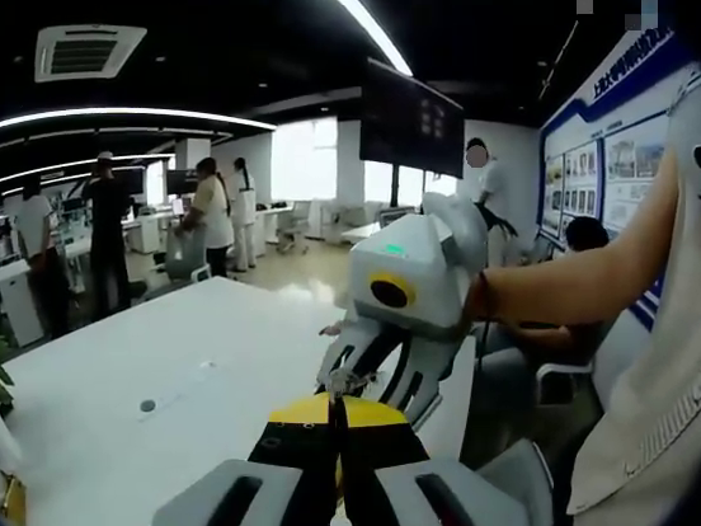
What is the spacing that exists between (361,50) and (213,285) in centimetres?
304.0

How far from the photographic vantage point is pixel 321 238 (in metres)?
5.257

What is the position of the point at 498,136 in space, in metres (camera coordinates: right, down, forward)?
(2.455, -2.075, 3.579)

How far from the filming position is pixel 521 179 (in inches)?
142.57

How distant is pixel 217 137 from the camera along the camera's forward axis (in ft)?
18.369

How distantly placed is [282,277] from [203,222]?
158.3 centimetres

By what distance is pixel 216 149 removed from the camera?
5962 mm

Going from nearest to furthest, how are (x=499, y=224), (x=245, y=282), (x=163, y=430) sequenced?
(x=163, y=430) → (x=499, y=224) → (x=245, y=282)

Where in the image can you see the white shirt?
(32, 238)

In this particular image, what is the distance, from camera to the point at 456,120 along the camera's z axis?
3.265 feet

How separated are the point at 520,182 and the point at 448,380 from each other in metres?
4.301

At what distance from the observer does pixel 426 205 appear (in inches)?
6.92

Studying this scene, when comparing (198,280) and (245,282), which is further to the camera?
(245,282)

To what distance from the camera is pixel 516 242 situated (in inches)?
62.52

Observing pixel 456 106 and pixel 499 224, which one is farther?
pixel 499 224

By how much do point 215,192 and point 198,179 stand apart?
0.795 ft

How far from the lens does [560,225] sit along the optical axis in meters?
2.531

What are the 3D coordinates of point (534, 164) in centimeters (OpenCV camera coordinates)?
(305.4, -163.2, 346.5)
